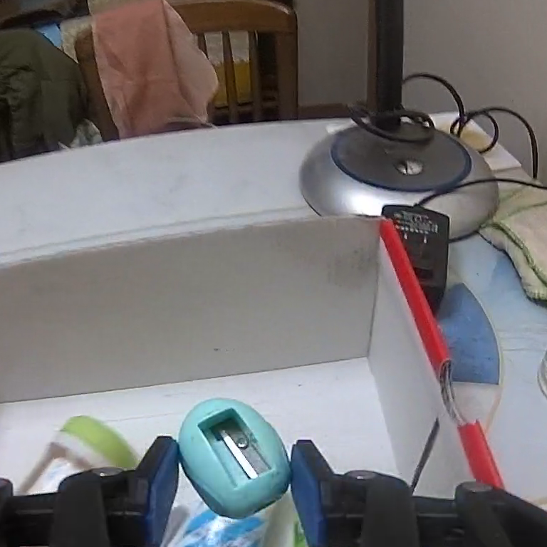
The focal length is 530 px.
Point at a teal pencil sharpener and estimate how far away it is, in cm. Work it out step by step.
Location: (234, 464)
Endpoints: (191, 481), (275, 429)
Span in pixels = √((275 - 191)² + (481 - 429)²) = 99 px
True span ≈ 2.7 cm
Depth = focal length · true span / span in pixels = 530 · 2.7 / 99 = 14.5 cm
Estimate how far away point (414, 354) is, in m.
0.232
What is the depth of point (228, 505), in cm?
13.3
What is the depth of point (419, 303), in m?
0.214
